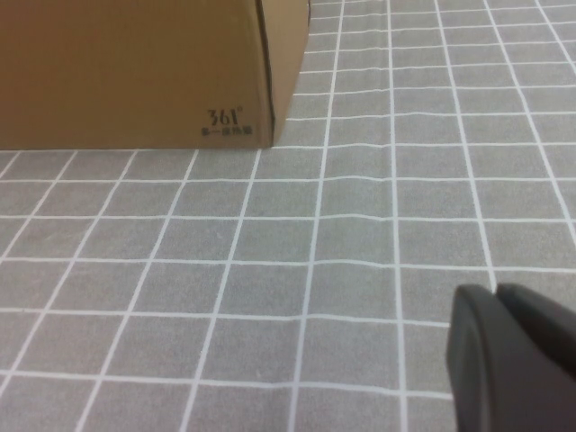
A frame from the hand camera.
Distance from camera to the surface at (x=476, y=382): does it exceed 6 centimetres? Yes.
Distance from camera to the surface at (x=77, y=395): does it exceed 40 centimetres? No.
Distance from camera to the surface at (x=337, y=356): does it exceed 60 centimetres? No.
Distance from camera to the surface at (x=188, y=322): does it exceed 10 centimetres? Yes.
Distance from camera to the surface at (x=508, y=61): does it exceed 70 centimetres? No.
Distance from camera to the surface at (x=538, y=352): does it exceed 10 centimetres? No.
